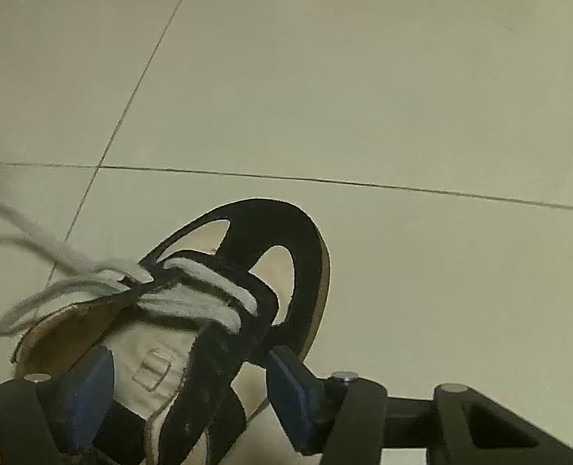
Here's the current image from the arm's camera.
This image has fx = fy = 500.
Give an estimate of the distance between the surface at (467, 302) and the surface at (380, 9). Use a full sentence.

In the real scene, the surface at (467, 302) and the surface at (380, 9) are separated by 0.330 metres, point to point.

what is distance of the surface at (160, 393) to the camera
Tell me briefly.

The camera depth at the surface at (160, 393) is 0.172 metres.

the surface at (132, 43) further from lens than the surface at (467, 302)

yes

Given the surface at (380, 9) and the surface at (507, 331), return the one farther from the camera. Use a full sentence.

Given the surface at (380, 9) and the surface at (507, 331), the farther one from the lens is the surface at (380, 9).

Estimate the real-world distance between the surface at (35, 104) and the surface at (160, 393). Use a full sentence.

Measured in 3D, the distance from the surface at (35, 104) to the surface at (160, 393) is 0.336 metres.

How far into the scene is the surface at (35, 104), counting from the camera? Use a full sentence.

Relative to the camera, the surface at (35, 104) sits at a depth of 0.398 metres.

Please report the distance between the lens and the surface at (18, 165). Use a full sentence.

Looking through the camera, the surface at (18, 165) is about 0.351 metres away.

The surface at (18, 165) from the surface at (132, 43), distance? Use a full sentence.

The direct distance between the surface at (18, 165) and the surface at (132, 43) works out to 0.175 metres.

